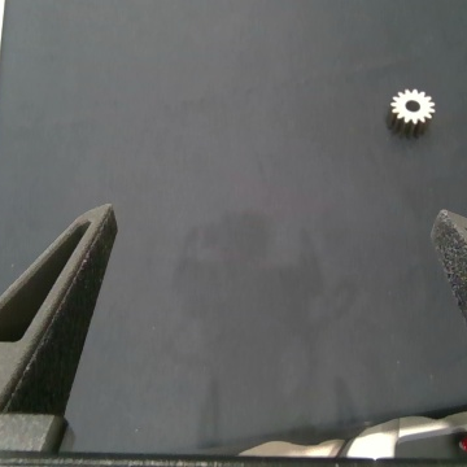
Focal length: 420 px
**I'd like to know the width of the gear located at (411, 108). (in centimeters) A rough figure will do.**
~4 cm

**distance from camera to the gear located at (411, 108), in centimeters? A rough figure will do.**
~43 cm

